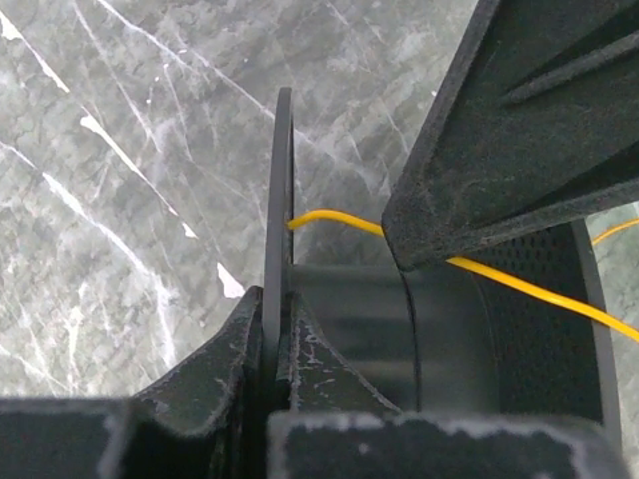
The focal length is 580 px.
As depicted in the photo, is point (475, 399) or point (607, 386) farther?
point (475, 399)

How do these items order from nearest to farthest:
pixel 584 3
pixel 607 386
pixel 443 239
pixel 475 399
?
1. pixel 584 3
2. pixel 443 239
3. pixel 607 386
4. pixel 475 399

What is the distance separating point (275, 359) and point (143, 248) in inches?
9.40

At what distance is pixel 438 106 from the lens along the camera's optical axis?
11.2cm

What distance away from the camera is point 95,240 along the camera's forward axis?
319 millimetres

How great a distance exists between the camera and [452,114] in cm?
10.9

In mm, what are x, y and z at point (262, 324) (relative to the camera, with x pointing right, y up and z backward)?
(-12, -17, -116)

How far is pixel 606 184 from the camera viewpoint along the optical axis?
0.098 m

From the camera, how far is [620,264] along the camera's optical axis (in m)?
0.300

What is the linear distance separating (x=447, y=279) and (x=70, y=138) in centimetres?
23.2

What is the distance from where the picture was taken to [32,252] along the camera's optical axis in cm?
32.1

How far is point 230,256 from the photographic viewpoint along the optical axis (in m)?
0.314

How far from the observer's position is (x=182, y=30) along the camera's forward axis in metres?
0.316

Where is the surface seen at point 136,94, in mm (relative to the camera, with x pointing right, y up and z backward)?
(-102, 81, -317)

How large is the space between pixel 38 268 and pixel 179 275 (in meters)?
0.082

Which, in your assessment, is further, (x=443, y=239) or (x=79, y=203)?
(x=79, y=203)

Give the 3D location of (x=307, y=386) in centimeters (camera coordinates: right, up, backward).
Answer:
(-0.2, -2.1, -8.5)

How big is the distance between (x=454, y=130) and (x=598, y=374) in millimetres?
84

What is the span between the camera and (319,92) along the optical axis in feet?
1.018

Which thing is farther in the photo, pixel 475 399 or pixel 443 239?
pixel 475 399

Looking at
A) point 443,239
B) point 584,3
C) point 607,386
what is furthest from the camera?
point 607,386

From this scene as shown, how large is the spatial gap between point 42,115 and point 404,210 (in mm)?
274
